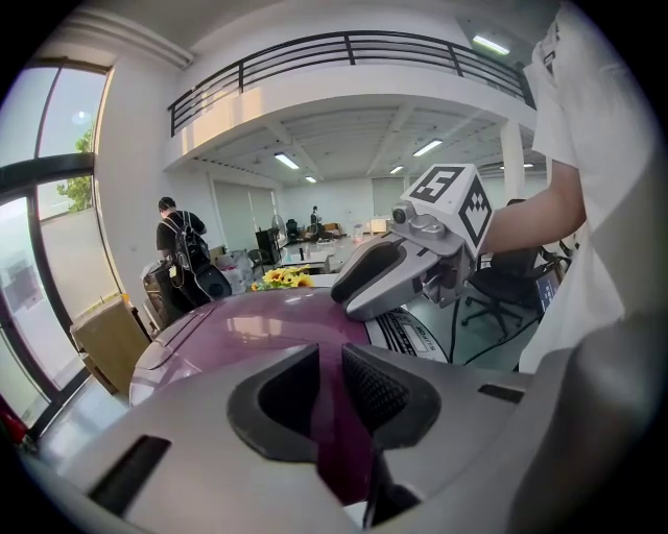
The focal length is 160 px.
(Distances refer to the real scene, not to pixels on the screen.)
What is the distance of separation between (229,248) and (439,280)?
423.6 cm

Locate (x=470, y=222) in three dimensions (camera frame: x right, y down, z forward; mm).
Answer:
(132, -43, 116)

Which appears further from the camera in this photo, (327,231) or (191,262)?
(327,231)

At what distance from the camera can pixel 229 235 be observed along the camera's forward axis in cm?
347.9

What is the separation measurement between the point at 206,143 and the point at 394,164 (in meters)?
5.240

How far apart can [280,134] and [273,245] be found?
2.989 metres

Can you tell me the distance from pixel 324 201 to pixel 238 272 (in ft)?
13.699

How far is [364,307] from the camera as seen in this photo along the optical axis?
0.142 m

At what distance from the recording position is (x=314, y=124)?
2130 mm

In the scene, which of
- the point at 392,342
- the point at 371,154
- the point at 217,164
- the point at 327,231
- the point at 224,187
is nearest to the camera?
the point at 392,342

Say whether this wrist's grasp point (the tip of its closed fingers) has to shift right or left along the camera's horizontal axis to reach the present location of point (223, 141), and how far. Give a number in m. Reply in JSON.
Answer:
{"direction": "left", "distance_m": 1.837}

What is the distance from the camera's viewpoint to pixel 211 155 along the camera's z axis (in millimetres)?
2316

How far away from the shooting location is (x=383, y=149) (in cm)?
321.1

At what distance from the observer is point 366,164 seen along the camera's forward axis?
4.621 m

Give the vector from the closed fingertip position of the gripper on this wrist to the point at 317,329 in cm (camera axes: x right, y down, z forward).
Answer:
(-1.8, 0.0, 2.1)

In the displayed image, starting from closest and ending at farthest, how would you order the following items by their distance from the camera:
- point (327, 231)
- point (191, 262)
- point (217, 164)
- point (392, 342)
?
1. point (392, 342)
2. point (191, 262)
3. point (217, 164)
4. point (327, 231)

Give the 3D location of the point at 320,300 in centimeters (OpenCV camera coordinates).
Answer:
(-0.9, 3.4, 16.0)

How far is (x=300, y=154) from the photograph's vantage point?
10.598 feet

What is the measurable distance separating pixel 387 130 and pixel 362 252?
11.915ft

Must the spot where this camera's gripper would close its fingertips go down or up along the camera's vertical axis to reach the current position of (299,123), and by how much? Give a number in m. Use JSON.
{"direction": "up", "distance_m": 2.433}

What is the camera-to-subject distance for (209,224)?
283.5cm

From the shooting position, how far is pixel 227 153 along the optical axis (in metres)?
2.474

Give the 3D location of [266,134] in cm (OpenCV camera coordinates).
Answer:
(-110.3, -235.4, 215.6)

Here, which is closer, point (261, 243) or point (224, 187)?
point (224, 187)

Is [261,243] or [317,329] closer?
[317,329]

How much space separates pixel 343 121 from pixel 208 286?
125.01 inches

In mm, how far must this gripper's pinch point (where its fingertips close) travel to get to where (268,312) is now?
75
